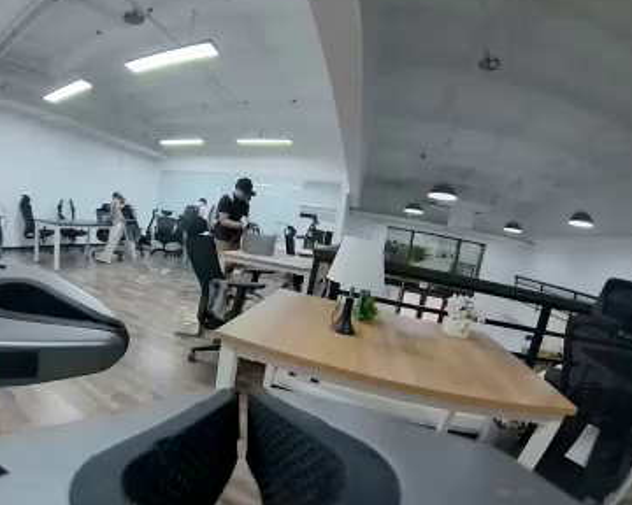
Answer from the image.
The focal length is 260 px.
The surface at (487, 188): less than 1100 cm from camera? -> Yes
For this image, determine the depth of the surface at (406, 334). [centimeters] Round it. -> 125 cm
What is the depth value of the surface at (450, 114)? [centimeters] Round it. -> 470 cm
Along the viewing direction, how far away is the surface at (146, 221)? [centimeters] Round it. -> 585 cm
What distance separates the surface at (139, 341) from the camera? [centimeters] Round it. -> 199 cm
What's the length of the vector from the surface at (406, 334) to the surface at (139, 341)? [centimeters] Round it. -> 217 cm
